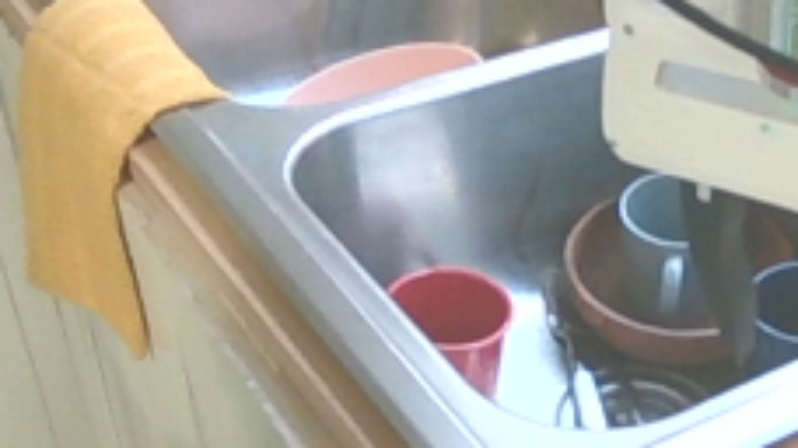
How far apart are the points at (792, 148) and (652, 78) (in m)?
0.063
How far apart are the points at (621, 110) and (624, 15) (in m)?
0.042
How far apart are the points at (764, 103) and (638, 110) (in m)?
0.057
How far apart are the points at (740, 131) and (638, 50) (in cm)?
5.1
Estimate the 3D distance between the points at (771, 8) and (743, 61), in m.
0.051
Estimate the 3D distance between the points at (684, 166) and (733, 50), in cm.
6.1
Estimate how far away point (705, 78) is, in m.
0.528
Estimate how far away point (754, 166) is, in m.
0.534
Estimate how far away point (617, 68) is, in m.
0.547
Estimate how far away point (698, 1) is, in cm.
52.3
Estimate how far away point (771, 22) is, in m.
0.464
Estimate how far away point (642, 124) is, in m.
0.556
